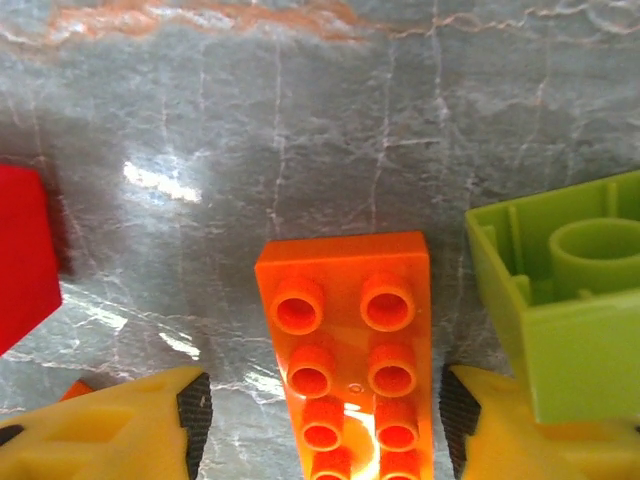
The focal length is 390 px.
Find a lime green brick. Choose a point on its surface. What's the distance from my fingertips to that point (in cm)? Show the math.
Where the fingertips would meet: at (325, 383), depth ≈ 9.3 cm
Lime green brick: at (556, 254), depth ≈ 5.7 cm
Ahead = object depth − fingertip depth = 5.7 − 9.3 = -3.6 cm
Right of the fingertips ≈ 3.4 cm
Down from the fingertips ≈ -3.3 cm
Straight-line distance = √(ahead² + right² + down²) = √((-3.6)² + 3.4² + (-3.3)²) = 6.0 cm
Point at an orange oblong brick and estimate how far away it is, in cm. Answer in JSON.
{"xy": [392, 360], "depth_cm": 7.3}
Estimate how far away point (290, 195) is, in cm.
7.5
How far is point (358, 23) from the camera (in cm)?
6.1
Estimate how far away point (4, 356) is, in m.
0.10
